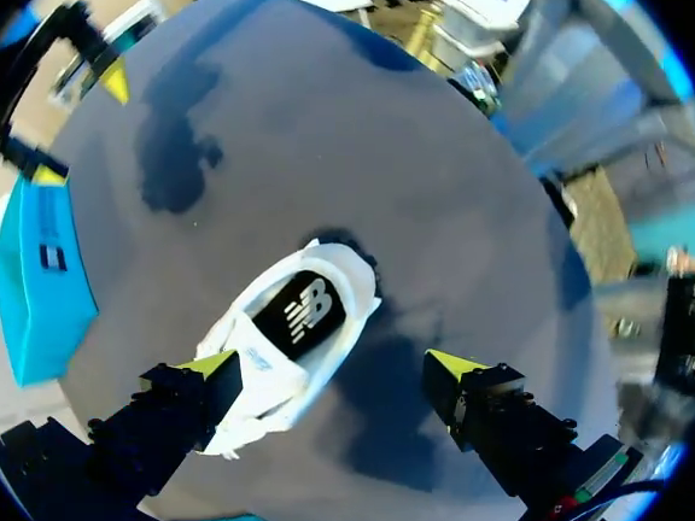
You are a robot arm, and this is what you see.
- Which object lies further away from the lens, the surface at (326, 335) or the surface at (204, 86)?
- the surface at (204, 86)
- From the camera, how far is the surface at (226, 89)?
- approx. 28.6 cm
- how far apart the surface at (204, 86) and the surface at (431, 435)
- approx. 59.5 cm
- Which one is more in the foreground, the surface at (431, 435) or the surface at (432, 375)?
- the surface at (432, 375)
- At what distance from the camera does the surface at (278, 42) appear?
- approx. 29.6 cm
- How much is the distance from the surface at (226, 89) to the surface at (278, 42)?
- approx. 12.7 cm
